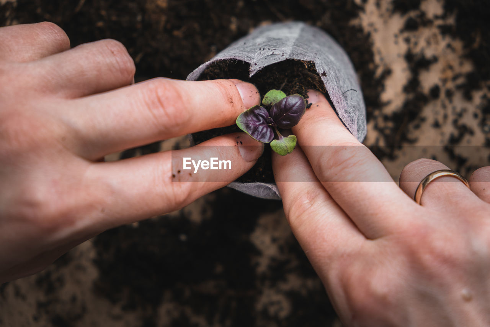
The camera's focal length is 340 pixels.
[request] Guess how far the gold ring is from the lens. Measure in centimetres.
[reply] Roughly 11.7 cm
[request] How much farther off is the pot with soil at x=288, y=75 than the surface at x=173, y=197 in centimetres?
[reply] Roughly 2.1 cm
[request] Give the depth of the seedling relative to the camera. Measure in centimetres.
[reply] Roughly 12.3 cm
